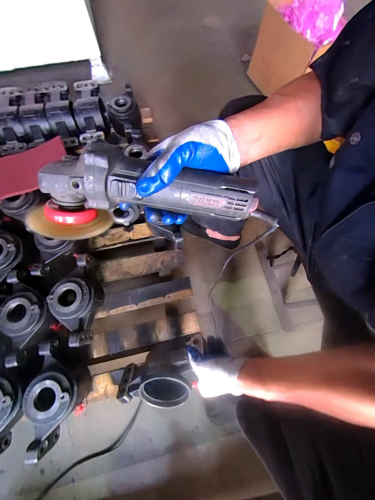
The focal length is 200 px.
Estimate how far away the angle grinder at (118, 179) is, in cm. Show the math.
Edges: (27, 219), (257, 203)
Actual size ≈ 28.9 cm
Apparent size = √((257 − 27)² + (219 − 203)²) = 231 px
Distance from the camera = focal length × actual size ÷ apparent size = 200 × 28.9 ÷ 231 = 25.0 cm
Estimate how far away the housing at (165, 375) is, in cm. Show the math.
Edges: (120, 380), (196, 380)
Actual size ≈ 17.8 cm
Apparent size = 196 − 120 = 76 px
Distance from the camera = focal length × actual size ÷ apparent size = 200 × 17.8 ÷ 76 = 46.8 cm
